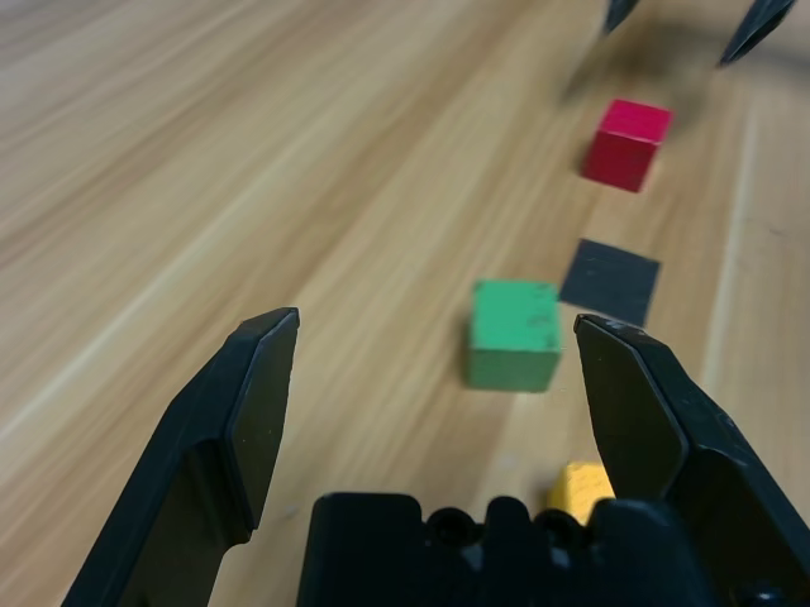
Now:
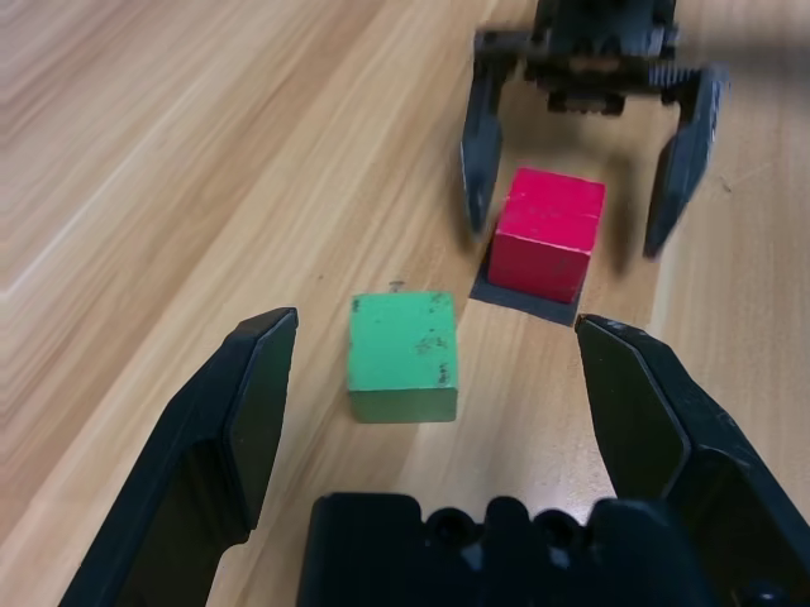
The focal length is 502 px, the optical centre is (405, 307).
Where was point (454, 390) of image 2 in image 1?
[559, 354]
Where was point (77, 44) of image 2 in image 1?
[216, 86]
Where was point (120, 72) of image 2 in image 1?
[253, 109]
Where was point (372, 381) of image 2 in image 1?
[493, 342]
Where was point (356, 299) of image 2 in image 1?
[478, 283]
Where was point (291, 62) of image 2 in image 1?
[397, 109]
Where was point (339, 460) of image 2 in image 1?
[450, 416]
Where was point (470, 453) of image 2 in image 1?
[559, 417]
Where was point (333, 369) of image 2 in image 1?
[442, 346]
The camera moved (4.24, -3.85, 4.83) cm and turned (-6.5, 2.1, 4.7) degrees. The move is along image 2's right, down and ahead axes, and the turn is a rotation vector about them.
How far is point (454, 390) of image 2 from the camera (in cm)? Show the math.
Match in image 1: (559, 354)
Lens distortion: small
With the camera's turn undone = (559, 354) rotated by (6.5, -2.1, -4.7) degrees = (540, 285)
Disparity in y = 285 − 390 = -105 px
Pixels from centre = 285 − 307 = -22 px
Depth = (focal length × move down − pixels from centre × move ahead) ÷ disparity = (502 × (-3.85) − (-22) × 4.83) ÷ (-105) = (-1932.7 − (-106.26)) ÷ (-105) = -1826.44 ÷ (-105) = 17.4 cm
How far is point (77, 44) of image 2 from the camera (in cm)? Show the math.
Match in image 1: (216, 86)
Lens distortion: small
With the camera's turn undone = (216, 86) rotated by (6.5, -2.1, -4.7) degrees = (162, 29)
Disparity in x = 162 − 77 = 85 px
Pixels from centre = 162 − 405 = -243 px
Depth = (focal length × move right − pixels from centre × move ahead) ÷ disparity = (502 × 4.24 − (-243) × 4.83) ÷ 85 = (2128.48 − (-1173.69)) ÷ 85 = 3302.17 ÷ 85 = 38.8 cm
